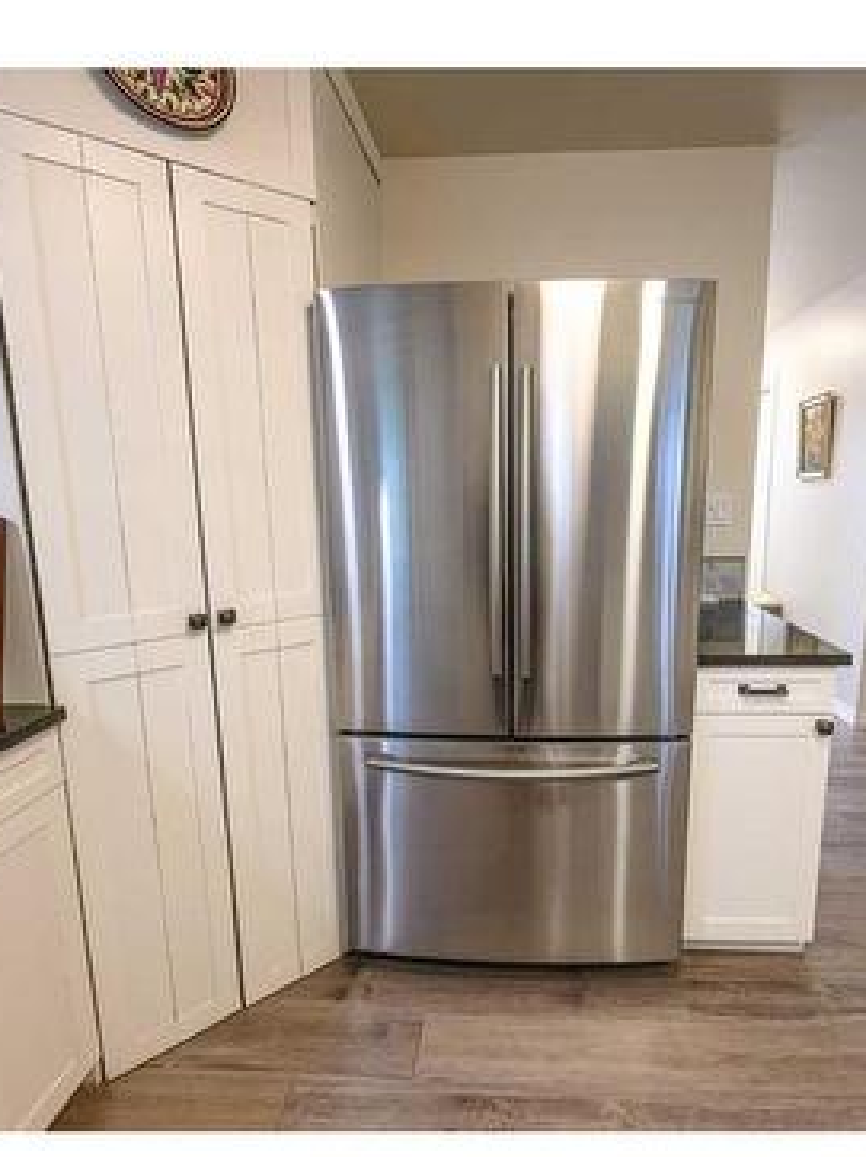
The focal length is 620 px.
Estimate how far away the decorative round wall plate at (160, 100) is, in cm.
122.6
